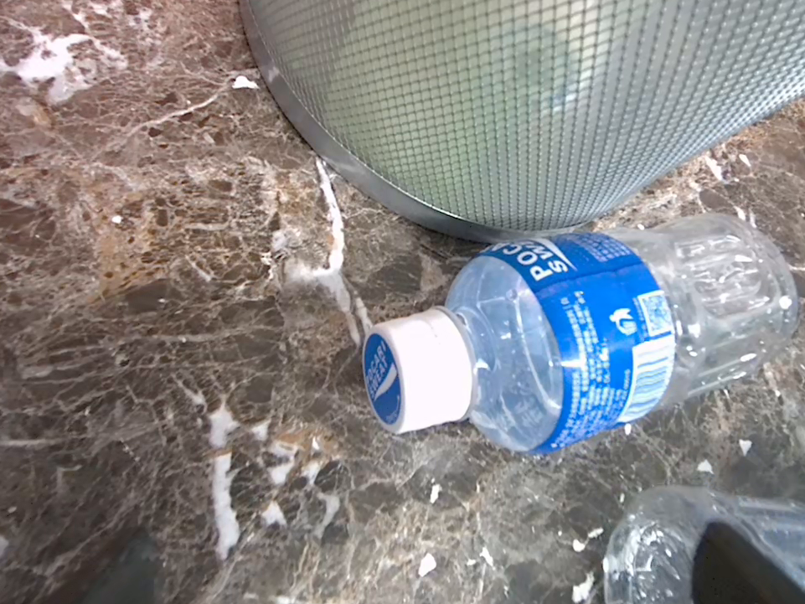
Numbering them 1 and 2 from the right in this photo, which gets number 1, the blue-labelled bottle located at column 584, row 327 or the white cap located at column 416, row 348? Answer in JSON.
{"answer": "the blue-labelled bottle"}

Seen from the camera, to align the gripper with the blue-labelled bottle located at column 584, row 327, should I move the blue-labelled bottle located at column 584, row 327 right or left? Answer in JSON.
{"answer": "left"}

